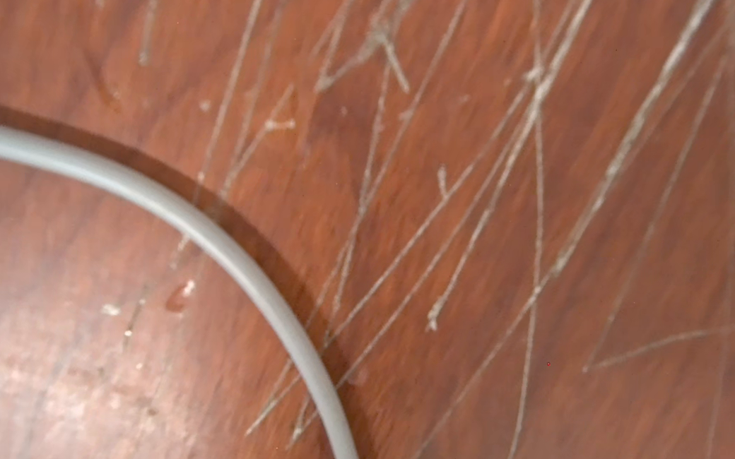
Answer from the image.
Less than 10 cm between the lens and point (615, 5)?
yep
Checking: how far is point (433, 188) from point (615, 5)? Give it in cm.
3.4 cm
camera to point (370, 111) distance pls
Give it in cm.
7.0 cm
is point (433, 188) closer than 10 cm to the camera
yep
